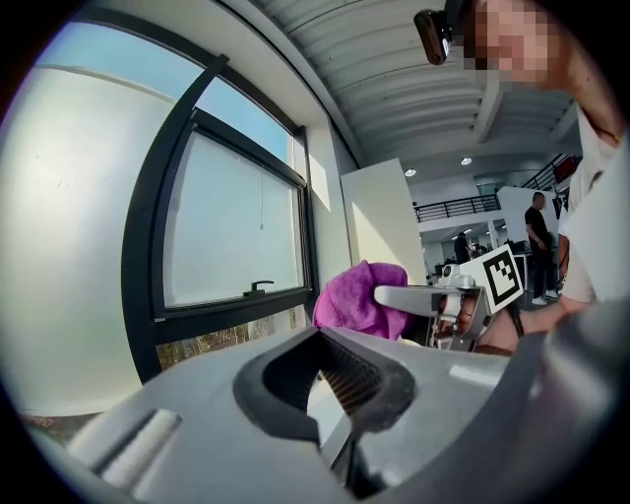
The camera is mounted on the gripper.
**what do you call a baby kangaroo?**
a joey

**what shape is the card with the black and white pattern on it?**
it's a flat square.

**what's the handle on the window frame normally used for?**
opening and closing the window

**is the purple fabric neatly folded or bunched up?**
bunched up

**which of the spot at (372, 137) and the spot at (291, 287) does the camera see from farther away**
the spot at (372, 137)

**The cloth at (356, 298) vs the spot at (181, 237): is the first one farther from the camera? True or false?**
false

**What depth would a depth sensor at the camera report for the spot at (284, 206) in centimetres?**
100.7 cm

